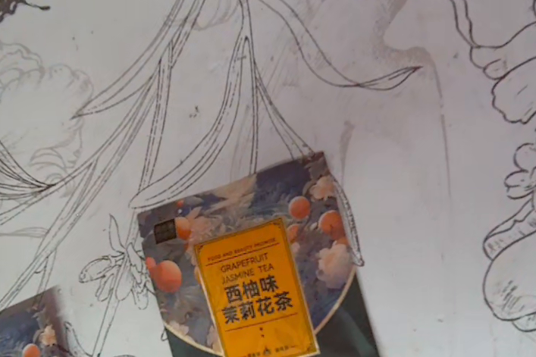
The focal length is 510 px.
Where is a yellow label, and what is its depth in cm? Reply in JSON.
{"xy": [245, 263], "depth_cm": 20.2}
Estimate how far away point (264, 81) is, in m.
0.205
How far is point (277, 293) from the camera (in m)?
0.199
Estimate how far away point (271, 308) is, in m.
0.199
